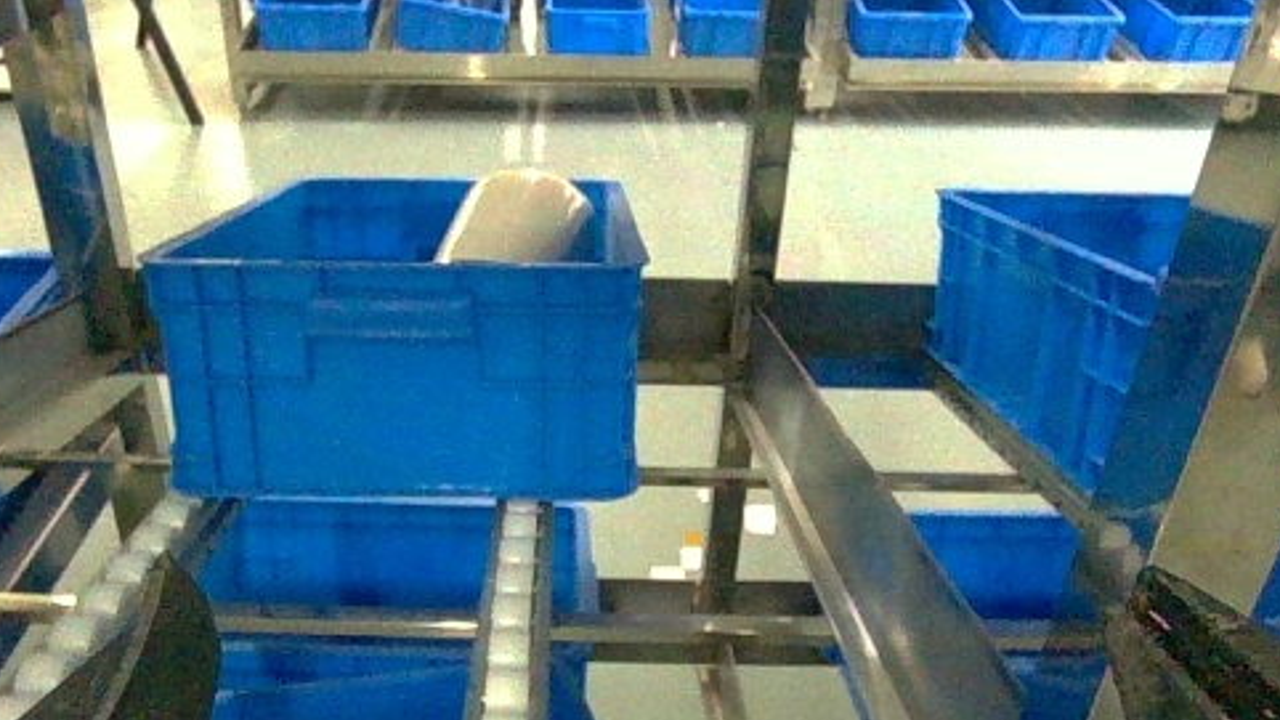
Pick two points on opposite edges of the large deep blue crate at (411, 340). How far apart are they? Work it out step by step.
Physical span ≈ 30.2 cm
Edge pixels: (163, 340), (636, 340)
Apparent span = 636 - 163 = 473 px
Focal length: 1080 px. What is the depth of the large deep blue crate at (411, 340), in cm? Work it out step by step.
Depth = focal length * physical span / apparent span = 1080 * 30.2 / 473 = 69.0 cm
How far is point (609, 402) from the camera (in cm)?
70.1
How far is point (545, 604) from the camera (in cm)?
63.1
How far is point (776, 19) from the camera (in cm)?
96.1
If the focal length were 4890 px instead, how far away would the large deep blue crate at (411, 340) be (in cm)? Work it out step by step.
Depth = focal length * physical span / apparent span = 4890 * 30.2 / 473 = 312.2 cm
